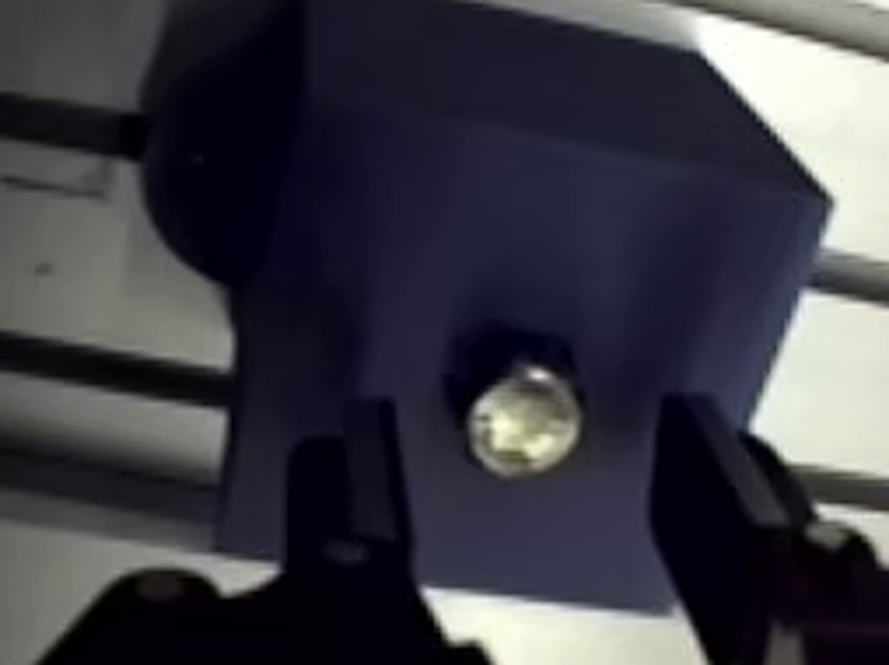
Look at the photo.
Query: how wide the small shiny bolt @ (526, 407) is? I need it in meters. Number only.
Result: 0.016
